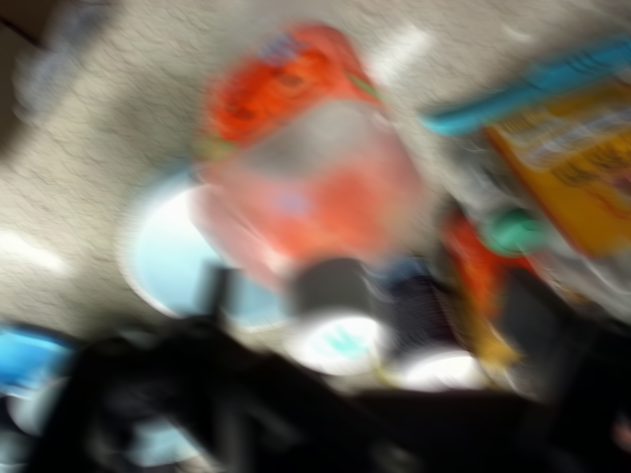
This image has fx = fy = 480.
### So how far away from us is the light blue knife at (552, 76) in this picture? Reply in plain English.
Depth: 433 millimetres.

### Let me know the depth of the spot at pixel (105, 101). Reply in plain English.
398 millimetres.

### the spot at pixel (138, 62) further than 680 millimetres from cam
no

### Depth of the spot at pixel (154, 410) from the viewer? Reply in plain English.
I'd say 112 millimetres.

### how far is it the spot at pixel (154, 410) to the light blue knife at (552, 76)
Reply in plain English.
440 millimetres

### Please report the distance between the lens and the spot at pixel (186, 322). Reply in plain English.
Somewhere near 114 millimetres.

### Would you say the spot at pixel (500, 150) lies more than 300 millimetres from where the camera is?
yes

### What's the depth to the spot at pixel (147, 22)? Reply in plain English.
The camera is 363 millimetres from the spot at pixel (147, 22).

